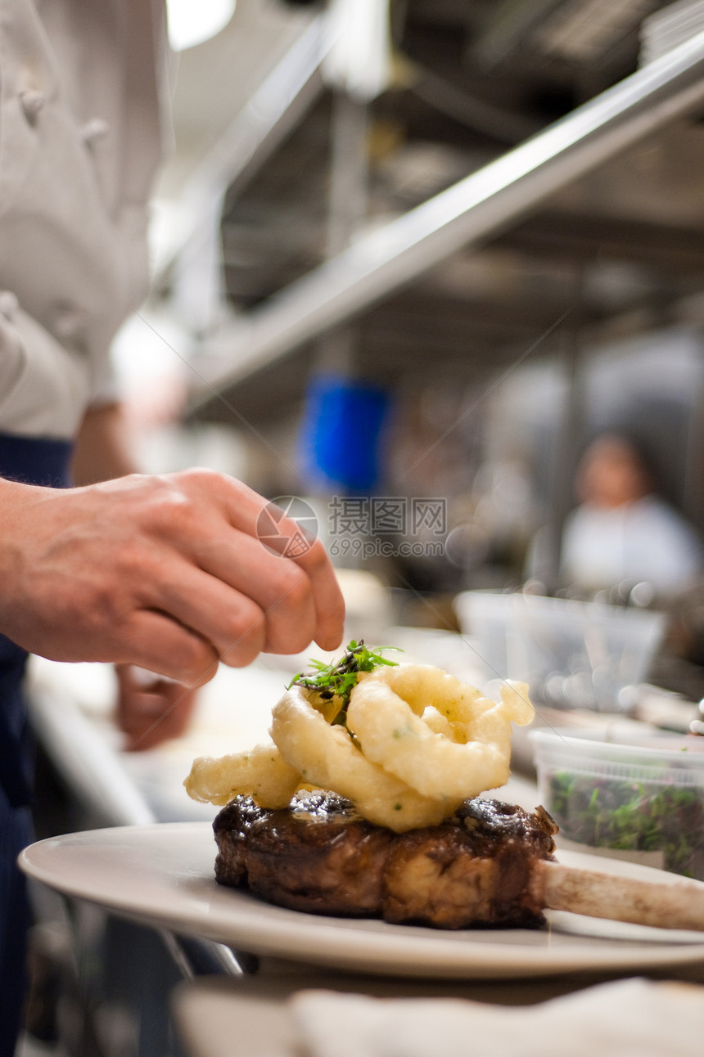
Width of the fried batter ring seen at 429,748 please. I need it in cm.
around 7.3 cm
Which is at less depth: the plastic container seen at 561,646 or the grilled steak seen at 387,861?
the grilled steak
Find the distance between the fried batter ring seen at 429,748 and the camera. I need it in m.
around 0.575 m
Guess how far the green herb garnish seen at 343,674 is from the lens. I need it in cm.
around 62.7 cm
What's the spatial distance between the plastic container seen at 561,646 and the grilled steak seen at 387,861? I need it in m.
around 0.523 m
